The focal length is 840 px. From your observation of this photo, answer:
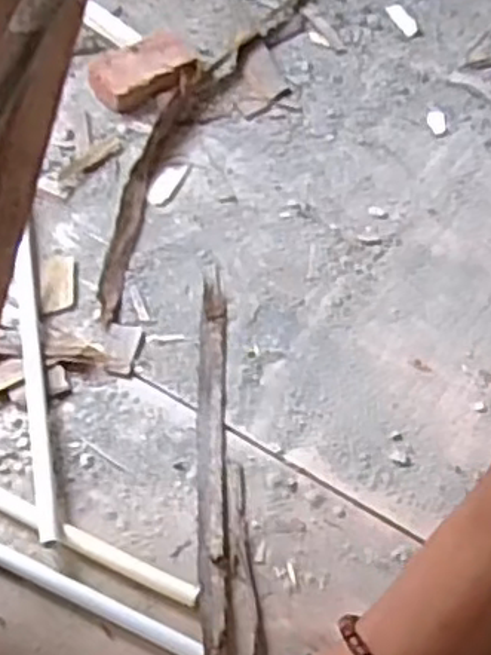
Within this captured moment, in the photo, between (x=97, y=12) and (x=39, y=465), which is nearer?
(x=39, y=465)

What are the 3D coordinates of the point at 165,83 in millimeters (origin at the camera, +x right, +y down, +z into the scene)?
(-120, -362, 1362)

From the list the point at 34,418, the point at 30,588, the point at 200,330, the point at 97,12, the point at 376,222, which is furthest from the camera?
the point at 97,12

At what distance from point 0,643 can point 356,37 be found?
1.103m

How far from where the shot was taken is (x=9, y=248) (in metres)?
0.697

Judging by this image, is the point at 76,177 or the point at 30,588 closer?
the point at 30,588

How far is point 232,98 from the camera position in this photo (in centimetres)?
137.7

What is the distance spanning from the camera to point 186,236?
120.1 cm

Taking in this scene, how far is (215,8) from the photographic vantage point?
1.522 meters

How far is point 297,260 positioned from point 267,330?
0.441 feet

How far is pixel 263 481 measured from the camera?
946 mm

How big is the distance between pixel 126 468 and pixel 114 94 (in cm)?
64.4

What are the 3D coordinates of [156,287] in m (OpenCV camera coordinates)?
(-0.116, -0.047, 1.137)

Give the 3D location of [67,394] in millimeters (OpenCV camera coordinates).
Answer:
(-214, 85, 1025)

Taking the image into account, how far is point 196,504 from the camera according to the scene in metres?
0.927

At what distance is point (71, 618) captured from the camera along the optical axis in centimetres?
84.5

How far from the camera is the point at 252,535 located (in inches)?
35.59

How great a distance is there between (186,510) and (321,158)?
0.612 metres

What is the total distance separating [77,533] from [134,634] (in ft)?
0.437

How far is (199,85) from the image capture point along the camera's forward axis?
4.546ft

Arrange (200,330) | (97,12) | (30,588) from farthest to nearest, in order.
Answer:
(97,12) → (200,330) → (30,588)

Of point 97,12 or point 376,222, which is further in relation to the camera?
point 97,12

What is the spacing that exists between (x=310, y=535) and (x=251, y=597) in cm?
10.2
